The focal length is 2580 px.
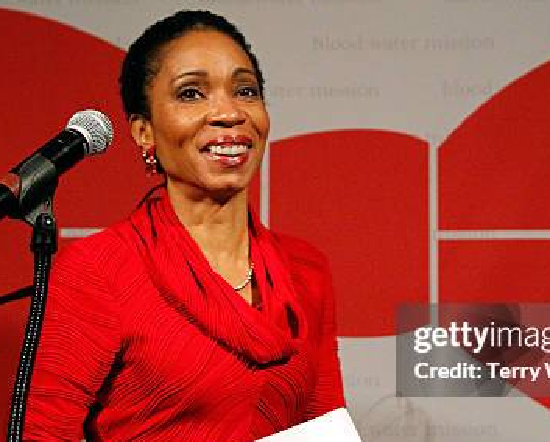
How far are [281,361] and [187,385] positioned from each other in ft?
0.86

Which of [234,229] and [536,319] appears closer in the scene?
[234,229]

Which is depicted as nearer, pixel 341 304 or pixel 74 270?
pixel 74 270

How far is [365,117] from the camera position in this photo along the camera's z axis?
711 centimetres

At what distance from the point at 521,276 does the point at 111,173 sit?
1.16 m

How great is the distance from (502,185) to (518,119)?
0.19 metres

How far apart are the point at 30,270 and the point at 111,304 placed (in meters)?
3.03

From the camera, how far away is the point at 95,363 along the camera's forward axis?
3.98 metres

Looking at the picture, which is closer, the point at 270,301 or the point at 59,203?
the point at 270,301

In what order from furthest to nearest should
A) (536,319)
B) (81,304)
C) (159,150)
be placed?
(536,319) > (159,150) > (81,304)

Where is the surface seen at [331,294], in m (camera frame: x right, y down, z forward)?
(0.11, 0.14, 4.87)

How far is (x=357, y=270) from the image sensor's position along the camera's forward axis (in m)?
7.04

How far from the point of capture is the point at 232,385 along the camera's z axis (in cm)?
412

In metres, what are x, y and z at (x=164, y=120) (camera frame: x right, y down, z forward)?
(-0.20, -0.19, 4.76)

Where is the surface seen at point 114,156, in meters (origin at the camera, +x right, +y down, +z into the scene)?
(-0.44, -0.18, 7.14)

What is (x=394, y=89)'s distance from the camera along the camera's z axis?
7.11 metres

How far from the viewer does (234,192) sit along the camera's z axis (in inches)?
183

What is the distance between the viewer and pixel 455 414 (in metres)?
6.88

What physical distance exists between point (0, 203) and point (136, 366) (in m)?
1.27

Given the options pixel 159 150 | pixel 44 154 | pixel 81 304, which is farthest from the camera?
pixel 159 150

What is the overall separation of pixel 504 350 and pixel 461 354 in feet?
0.37

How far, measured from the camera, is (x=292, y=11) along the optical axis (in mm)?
7215

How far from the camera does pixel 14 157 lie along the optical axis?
7.19m
